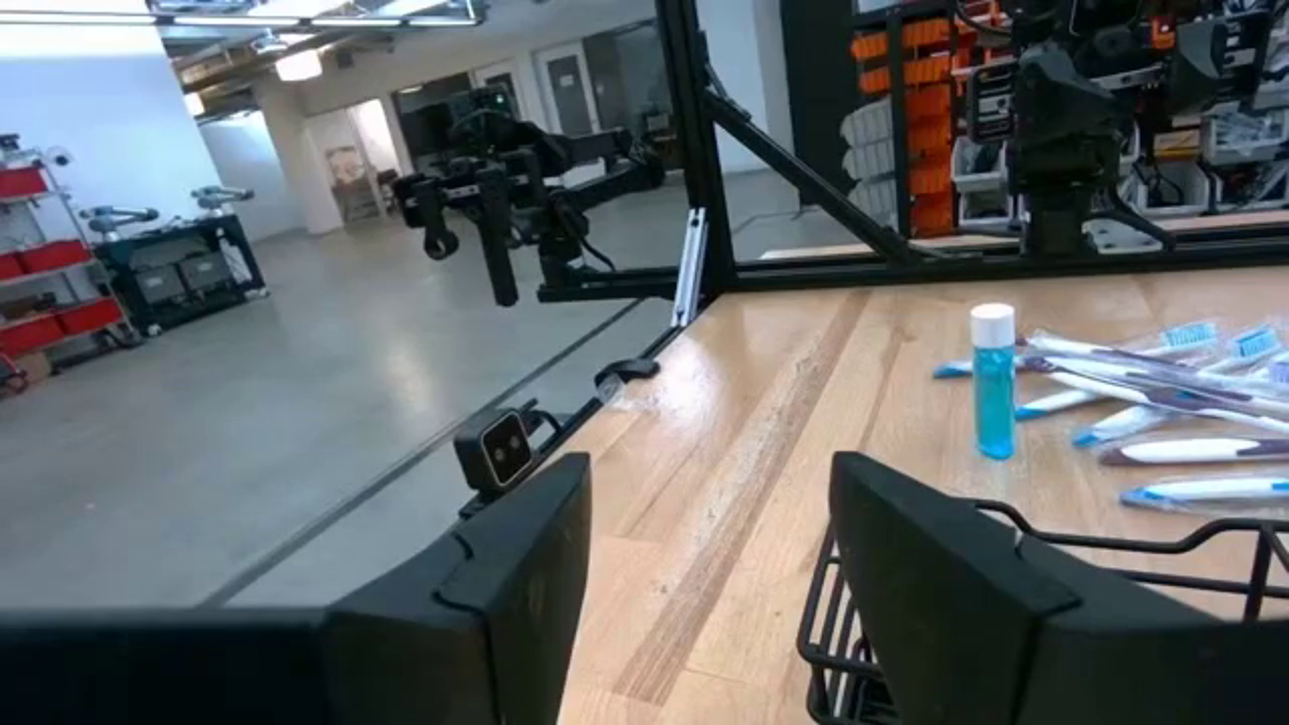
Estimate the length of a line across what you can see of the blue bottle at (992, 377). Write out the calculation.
Real size ≈ 9.3 cm
Opposite edges: (992, 305), (992, 458)
Size in the image = 458 - 305 = 153 px
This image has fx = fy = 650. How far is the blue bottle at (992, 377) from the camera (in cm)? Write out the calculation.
Distance = focal length * real size / size in the image = 650 * 9.3 / 153 = 39.5 cm
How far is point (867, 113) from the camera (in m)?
2.586
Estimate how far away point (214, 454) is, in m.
2.873
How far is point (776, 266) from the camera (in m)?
0.813
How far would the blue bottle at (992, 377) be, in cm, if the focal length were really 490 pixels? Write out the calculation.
Distance = focal length * real size / size in the image = 490 * 9.3 / 153 = 29.8 cm
